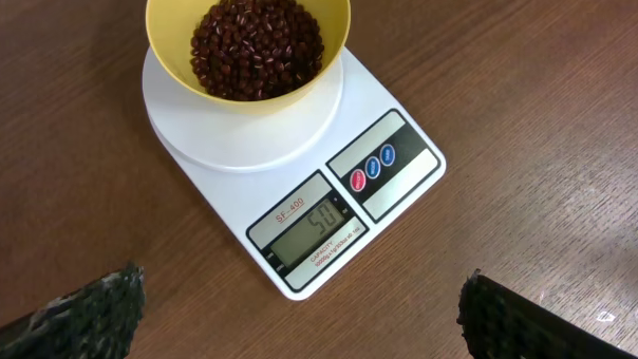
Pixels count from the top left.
Robot, how far up or down in your own frame do you need to shift to line up with the bowl seen at (x=334, y=22)?
0.060 m up
left or right to line up w/ the scale seen at (x=392, y=205)?
right
how far till the fingertips are even with the scale seen at (x=392, y=205)
0.138 m
Would the hand remain short of the bowl seen at (x=334, y=22) following a 0.13 m forward move along its axis? Return a boolean.
true
Is the bowl seen at (x=334, y=22) right of the gripper or left of it?
right
